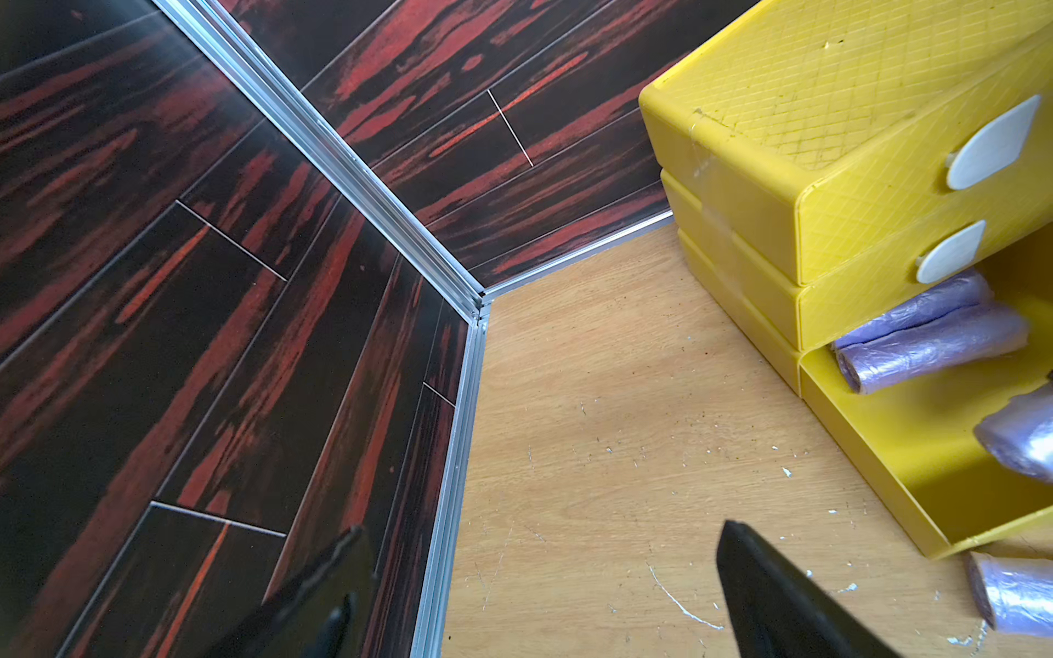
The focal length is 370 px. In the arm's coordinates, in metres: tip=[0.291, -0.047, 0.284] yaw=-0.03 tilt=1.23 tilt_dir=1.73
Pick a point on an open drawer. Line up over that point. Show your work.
Open drawer: pixel (923, 456)
Spot straight below the gripper: (709, 629)
Gap right in the picture ≈ 0.182 m
Gap up in the picture ≈ 0.091 m
Picture right, in the arm's axes = (cos(yaw), sin(yaw)) = (cos(-0.03), sin(-0.03)) = (1.000, -0.030)
Picture up, in the arm's axes = (-sin(yaw), cos(yaw)) = (0.030, 1.000)
Move = gap right × picture right + gap up × picture up = 0.182 × (1.000, -0.030) + 0.091 × (0.030, 1.000) = (0.185, 0.086) m
Target = tip + move = (0.291, -0.047) + (0.185, 0.086) = (0.476, 0.039) m
Length of the move = √(0.185² + 0.086²) = 0.204 m
Already lined up (within 0.02 m)? 0.204 ≥ 0.02, so no
